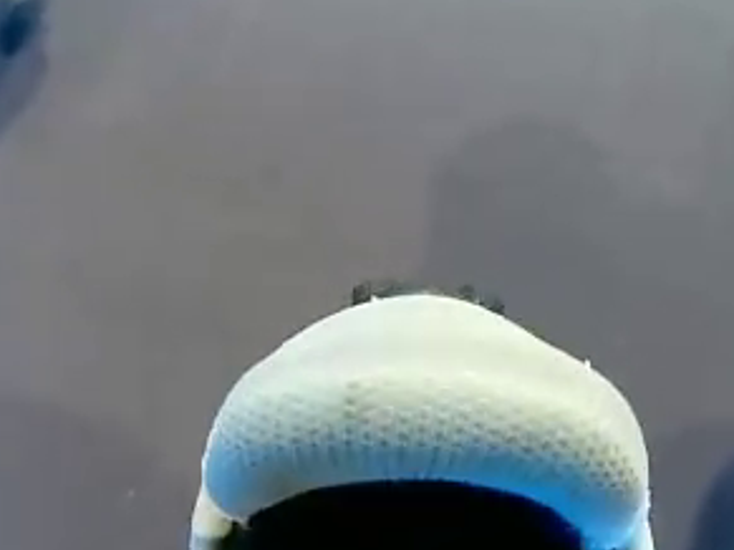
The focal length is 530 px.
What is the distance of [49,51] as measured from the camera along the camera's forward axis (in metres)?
0.220

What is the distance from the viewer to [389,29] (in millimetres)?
218

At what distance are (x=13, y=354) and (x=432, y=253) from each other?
16.1cm

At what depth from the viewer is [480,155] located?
19.4 cm

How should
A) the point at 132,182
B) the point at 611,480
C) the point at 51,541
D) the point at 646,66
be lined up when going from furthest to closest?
the point at 646,66 → the point at 132,182 → the point at 51,541 → the point at 611,480

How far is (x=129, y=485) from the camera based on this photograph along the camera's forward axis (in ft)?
0.501

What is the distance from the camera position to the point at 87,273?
17.9 cm

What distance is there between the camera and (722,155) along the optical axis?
0.637 feet

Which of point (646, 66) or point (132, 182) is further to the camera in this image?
point (646, 66)

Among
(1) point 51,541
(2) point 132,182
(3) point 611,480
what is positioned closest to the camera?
(3) point 611,480

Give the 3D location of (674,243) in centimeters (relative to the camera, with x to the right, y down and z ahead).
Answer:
(11.8, -1.0, 18.0)

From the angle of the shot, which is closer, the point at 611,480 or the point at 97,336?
the point at 611,480

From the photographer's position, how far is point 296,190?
189 mm

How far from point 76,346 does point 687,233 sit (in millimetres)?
233

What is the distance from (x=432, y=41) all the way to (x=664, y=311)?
0.486ft

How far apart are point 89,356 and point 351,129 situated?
0.129 meters

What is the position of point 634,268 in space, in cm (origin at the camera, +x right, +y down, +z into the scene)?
(9.7, -0.1, 17.7)

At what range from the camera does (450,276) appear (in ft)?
0.581

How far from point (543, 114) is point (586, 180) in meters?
0.034

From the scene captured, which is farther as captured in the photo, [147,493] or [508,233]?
[508,233]

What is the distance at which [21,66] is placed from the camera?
0.218 meters

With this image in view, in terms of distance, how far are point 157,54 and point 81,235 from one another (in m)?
0.092

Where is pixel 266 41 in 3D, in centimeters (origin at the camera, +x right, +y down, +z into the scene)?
(-4.7, -10.2, 21.6)
